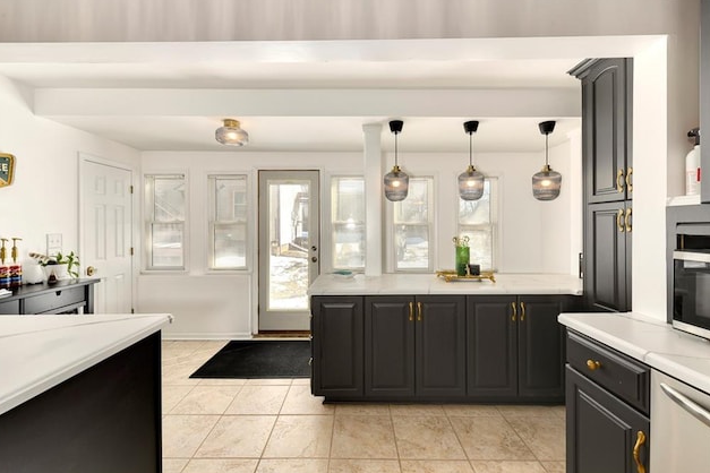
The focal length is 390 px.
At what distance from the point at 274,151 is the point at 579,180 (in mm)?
3340

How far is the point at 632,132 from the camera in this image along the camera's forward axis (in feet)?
6.66

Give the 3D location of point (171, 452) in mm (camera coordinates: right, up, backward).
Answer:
(-1121, -1317, -2353)

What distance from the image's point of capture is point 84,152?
12.3 ft

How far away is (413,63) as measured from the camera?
265 centimetres

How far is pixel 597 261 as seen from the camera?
235 cm

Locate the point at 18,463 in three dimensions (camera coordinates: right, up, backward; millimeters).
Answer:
(-878, -593, -1003)

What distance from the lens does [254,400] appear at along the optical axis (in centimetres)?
307

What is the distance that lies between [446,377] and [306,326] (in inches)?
94.7

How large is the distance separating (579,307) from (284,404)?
2323 millimetres

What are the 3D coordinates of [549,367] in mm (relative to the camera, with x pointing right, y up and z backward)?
(1433, -962, -2856)

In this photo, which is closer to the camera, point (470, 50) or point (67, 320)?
point (67, 320)

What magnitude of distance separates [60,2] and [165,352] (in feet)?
11.3

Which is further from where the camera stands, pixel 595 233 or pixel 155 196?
pixel 155 196

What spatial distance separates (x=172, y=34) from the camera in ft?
6.00

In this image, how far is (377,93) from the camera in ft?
10.4

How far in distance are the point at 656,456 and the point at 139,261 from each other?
503 centimetres

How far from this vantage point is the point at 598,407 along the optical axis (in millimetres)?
1573

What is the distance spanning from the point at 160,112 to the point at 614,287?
138 inches

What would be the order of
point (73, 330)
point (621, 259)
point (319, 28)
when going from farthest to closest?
point (621, 259) > point (319, 28) > point (73, 330)

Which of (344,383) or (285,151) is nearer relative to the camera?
(344,383)

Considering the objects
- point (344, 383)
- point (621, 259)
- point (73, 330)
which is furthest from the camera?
point (344, 383)

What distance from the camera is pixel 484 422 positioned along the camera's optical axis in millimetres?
2708
